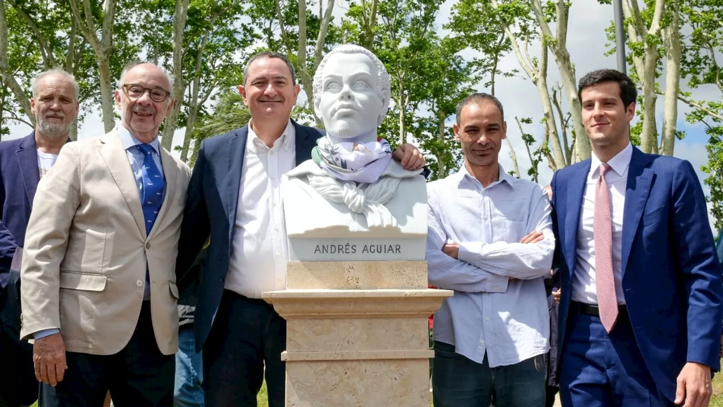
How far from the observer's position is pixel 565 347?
3.42 metres

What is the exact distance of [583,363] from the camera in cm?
333

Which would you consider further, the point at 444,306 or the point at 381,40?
the point at 381,40

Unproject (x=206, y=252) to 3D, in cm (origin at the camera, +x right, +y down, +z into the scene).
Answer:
(-89, 28, 394)

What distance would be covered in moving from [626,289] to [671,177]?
1.94 feet

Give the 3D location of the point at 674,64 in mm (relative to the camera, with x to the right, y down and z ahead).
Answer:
(5773, -2561, 12656)

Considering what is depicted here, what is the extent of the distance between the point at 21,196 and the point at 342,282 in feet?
7.52

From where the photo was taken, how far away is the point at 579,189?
3.52m

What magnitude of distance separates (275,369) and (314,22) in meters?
19.9

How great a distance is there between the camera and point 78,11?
13.9 m

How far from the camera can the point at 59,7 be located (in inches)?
756

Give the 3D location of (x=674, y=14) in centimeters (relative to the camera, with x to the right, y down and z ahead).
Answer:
(553, -333, 1212)

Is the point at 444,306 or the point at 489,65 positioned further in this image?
the point at 489,65

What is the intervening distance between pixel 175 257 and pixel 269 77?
1096 millimetres

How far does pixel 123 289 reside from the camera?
11.3 feet

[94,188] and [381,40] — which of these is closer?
[94,188]

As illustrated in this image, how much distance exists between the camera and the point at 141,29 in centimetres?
2227

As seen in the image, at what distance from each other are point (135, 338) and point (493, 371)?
5.93 ft

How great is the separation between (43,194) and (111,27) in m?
11.7

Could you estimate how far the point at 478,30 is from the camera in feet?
81.7

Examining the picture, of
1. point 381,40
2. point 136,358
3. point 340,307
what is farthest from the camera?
point 381,40

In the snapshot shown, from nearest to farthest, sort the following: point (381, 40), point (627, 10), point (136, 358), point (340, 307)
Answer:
point (340, 307)
point (136, 358)
point (627, 10)
point (381, 40)

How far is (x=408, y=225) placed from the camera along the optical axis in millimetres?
3053
